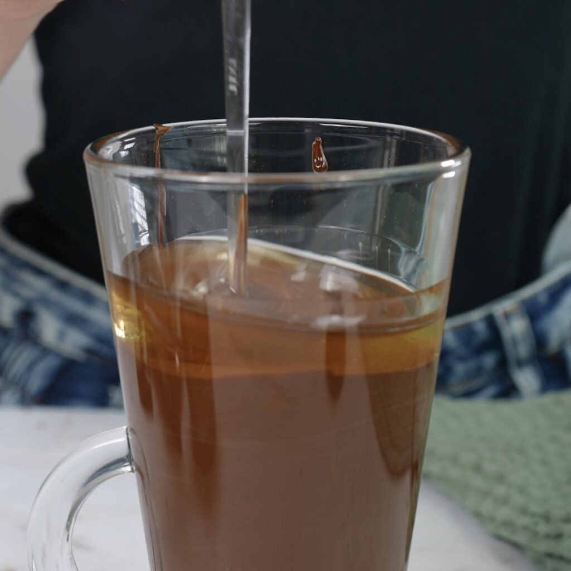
Q: How far does the camera sit from the belt loop at column 519, row 348? A rough figure will do. Write numbers in words.
A: Six hundred forty-four millimetres.
Q: Could you tell me how far apart the belt loop at column 519, row 348 and the chocolate droplet on glass at column 318, row 156 really are? A rough figure will do. Write numbers in words.
A: Three hundred thirty-nine millimetres.
Q: wondering how long the glass rim is
A rough figure will do. Write numbers in words.
A: Eighty-five millimetres.
Q: Along the viewing direction, how far away is the glass rim? A rough figure will do. Write numbers in words.
A: Two hundred seventy millimetres.
